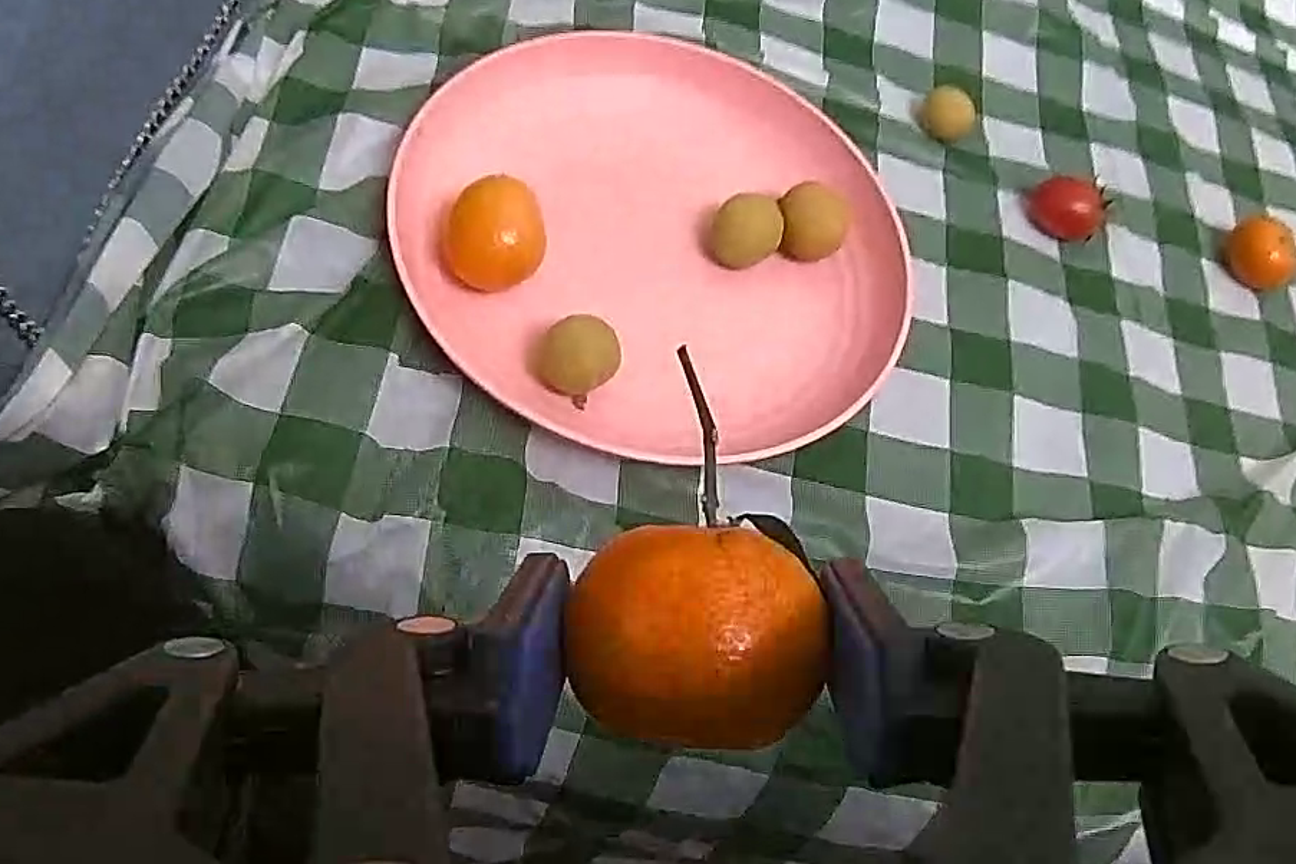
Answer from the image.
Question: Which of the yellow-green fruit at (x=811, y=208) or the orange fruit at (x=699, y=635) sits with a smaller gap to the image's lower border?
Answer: the orange fruit

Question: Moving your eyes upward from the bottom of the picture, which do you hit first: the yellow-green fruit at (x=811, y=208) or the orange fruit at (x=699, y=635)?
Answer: the orange fruit

